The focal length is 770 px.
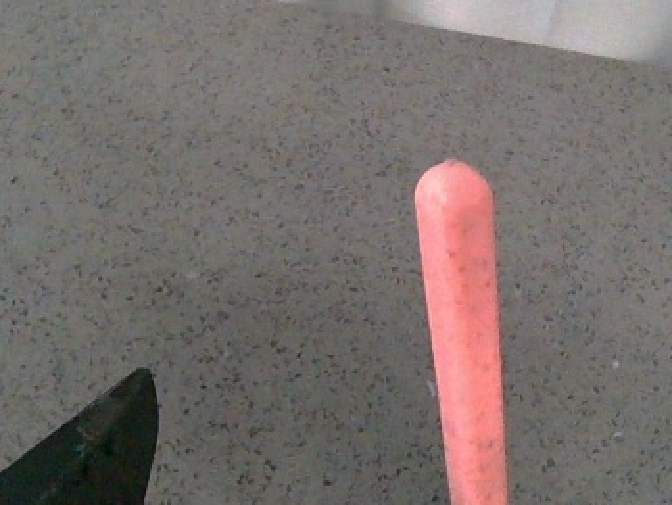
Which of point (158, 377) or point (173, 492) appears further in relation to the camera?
point (158, 377)

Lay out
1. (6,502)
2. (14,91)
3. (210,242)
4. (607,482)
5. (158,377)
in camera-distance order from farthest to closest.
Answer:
(14,91) > (210,242) > (158,377) > (607,482) > (6,502)

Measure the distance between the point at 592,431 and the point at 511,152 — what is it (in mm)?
134

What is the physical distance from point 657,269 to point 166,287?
0.20 m

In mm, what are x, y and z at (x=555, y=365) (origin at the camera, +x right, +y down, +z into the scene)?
(84, 43, 288)

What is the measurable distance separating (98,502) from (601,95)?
13.41 inches

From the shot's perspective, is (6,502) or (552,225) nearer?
(6,502)

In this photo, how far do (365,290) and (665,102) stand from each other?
0.611ft

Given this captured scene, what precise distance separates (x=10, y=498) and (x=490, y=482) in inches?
2.18

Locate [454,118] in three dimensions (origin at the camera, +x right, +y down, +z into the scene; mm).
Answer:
(57, -64, 359)

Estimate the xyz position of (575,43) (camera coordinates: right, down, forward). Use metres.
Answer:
(0.124, -0.109, 0.385)

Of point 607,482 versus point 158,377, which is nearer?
point 607,482

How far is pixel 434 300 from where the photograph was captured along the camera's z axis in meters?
0.09

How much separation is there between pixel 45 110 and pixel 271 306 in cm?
15.1

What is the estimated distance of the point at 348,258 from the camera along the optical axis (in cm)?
31.6

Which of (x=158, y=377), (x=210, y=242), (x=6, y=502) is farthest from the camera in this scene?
(x=210, y=242)

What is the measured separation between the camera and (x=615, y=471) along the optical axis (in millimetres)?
266

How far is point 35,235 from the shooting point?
1.058 ft

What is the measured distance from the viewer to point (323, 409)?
280mm

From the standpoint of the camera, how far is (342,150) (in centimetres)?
34.8

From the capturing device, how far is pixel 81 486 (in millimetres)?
83

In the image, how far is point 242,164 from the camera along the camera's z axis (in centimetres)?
34.3

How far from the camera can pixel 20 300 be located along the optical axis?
1.003ft
